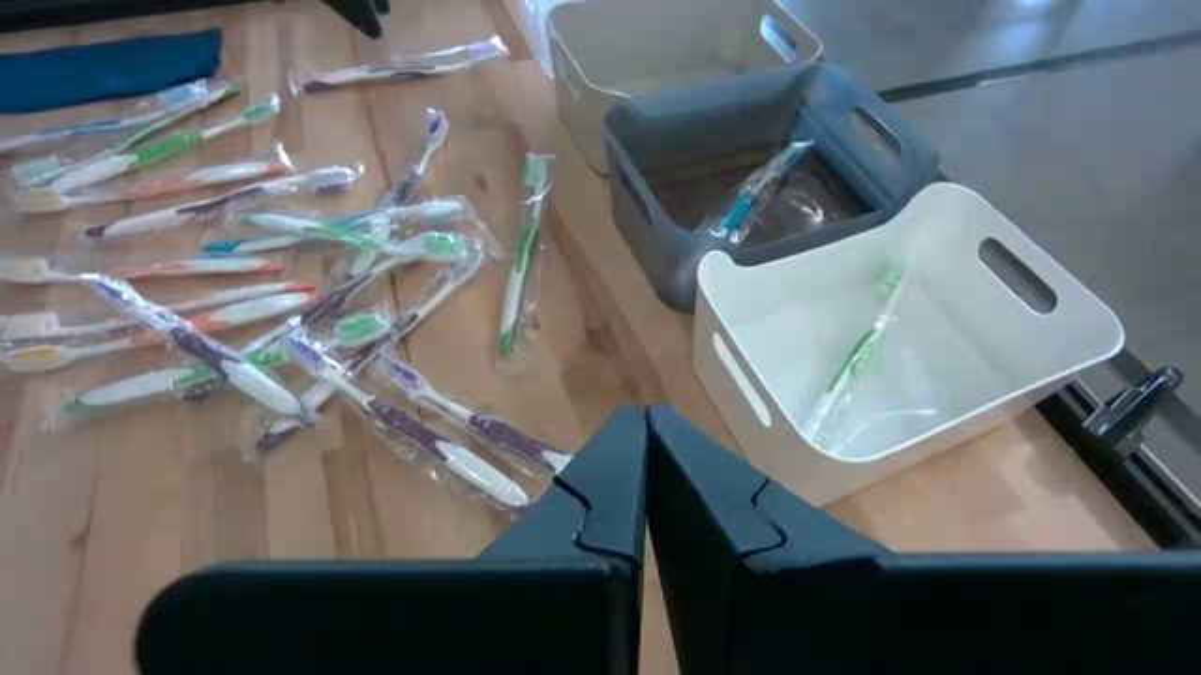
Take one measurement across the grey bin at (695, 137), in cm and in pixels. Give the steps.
Real span ≈ 20.7 cm
Edges: (618, 224), (884, 103)
Apparent span = sqrt((884 - 618)^2 + (224 - 103)^2) = 292 px
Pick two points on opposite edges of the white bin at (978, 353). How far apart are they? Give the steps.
Real span ≈ 20.6 cm
Edges: (715, 402), (1046, 253)
Apparent span = sqrt((1046 - 715)^2 + (402 - 253)^2) = 363 px
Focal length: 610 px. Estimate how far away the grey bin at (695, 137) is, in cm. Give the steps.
Distance from the camera = focal length * real span / apparent span = 610 * 20.7 / 292 = 43.2 cm
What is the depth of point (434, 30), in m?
0.626
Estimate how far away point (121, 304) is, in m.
0.382
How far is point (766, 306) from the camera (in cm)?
39.5
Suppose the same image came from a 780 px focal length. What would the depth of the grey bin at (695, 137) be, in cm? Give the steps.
Distance from the camera = focal length * real span / apparent span = 780 * 20.7 / 292 = 55.3 cm
